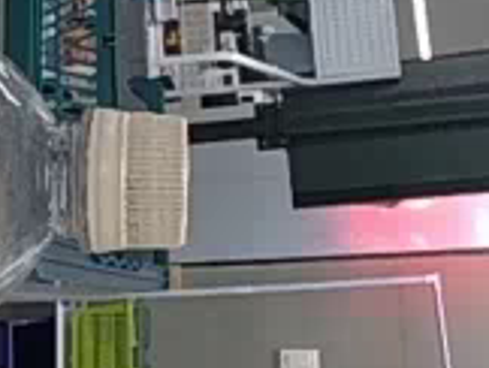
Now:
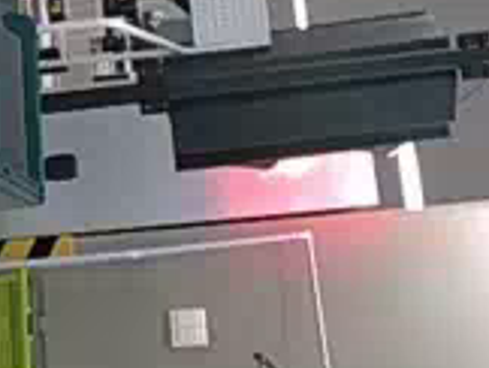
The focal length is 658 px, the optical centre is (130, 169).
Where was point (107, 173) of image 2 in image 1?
[217, 203]
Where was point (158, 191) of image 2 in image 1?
[270, 224]
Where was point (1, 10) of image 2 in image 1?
[128, 73]
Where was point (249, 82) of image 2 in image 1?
[376, 119]
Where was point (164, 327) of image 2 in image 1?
[274, 366]
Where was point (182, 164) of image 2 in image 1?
[300, 201]
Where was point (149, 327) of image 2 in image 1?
[258, 365]
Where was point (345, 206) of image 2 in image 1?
[477, 247]
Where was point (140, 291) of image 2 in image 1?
[249, 327]
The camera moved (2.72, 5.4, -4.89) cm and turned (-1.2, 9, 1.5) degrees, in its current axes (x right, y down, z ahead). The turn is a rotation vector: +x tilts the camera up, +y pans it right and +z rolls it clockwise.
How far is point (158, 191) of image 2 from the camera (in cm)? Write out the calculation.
In image 1: (270, 224)
Lens distortion: small
With the camera's turn undone = (270, 224) rotated by (1.2, -9, -1.5) degrees = (166, 207)
Disparity in y = 207 - 191 = 16 px
Pixels from centre = 207 - 169 = 38 px
Depth = (focal length · move down - pixels from centre · move ahead) / disparity = (658 · 5.4 - 38 · (-4.89)) / 16 = (3553.2 - (-185.82)) / 16 = 3739.02 / 16 = 233.7 cm
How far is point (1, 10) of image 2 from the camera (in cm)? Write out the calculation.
In image 1: (128, 73)
Lens distortion: small
With the camera's turn undone = (128, 73) rotated by (1.2, -9, -1.5) degrees = (21, 59)
Disparity in y = 59 - 10 = 49 px
Pixels from centre = 59 - 169 = -110 px
Depth = (focal length · move down - pixels from centre · move ahead) / disparity = (658 · 5.4 - (-110) · (-4.89)) / 49 = (3553.2 - 537.9) / 49 = 3015.3 / 49 = 61.5 cm
